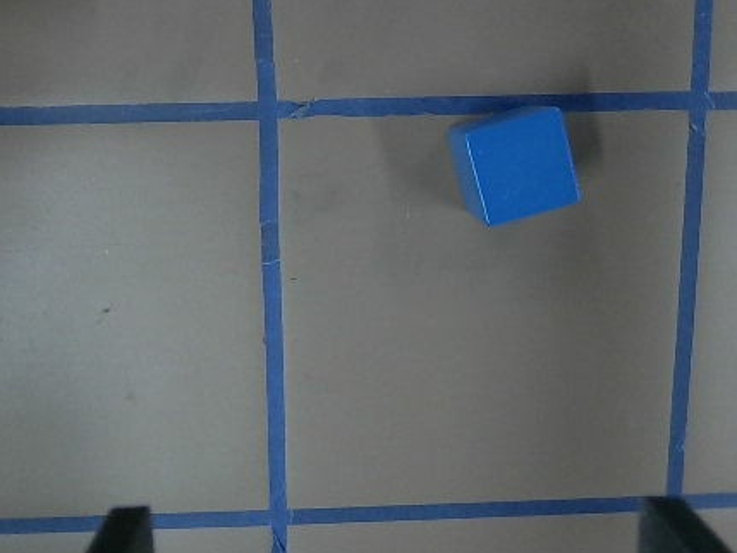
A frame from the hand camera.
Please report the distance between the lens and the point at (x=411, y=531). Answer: The depth is 492 mm.
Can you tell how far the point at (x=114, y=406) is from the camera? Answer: About 460 mm.
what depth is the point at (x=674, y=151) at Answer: It's about 452 mm away.
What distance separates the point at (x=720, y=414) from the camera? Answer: Looks like 490 mm.
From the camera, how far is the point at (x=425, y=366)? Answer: I'd estimate 469 mm.
